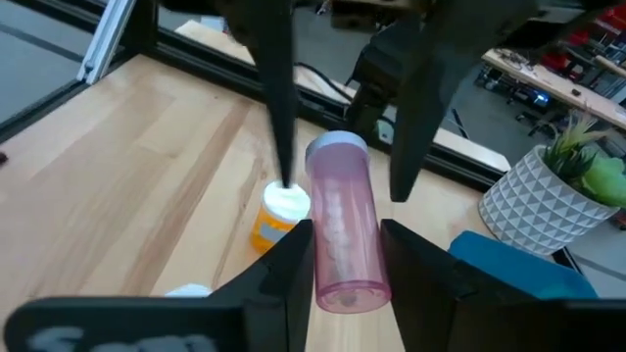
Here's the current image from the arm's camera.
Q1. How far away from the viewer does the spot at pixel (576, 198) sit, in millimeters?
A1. Approximately 402 millimeters

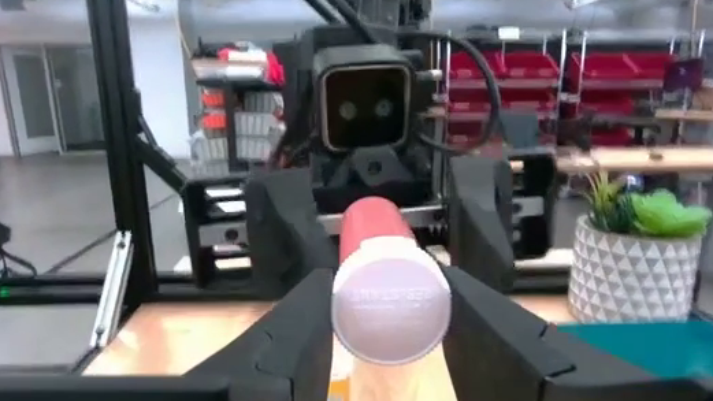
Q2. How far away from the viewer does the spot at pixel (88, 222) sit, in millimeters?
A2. Approximately 3558 millimeters

